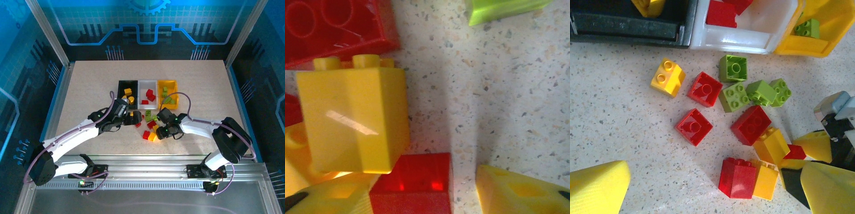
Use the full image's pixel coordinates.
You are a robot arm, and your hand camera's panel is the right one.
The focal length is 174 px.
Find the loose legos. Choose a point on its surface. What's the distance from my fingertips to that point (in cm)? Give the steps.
Where the fingertips would meet: pixel (714, 170), depth ≈ 9.3 cm
Loose legos: pixel (704, 88), depth ≈ 21.1 cm
Ahead = object depth − fingertip depth = 21.1 − 9.3 = 11.8 cm
Right of the fingertips ≈ -1.1 cm
Down from the fingertips ≈ -5.6 cm
Total distance = √(ahead² + right² + down²) = √(11.8² + (-1.1)² + (-5.6)²) = 13.1 cm
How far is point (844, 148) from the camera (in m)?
0.20
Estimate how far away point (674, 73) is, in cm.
18.9
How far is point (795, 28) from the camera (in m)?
0.30
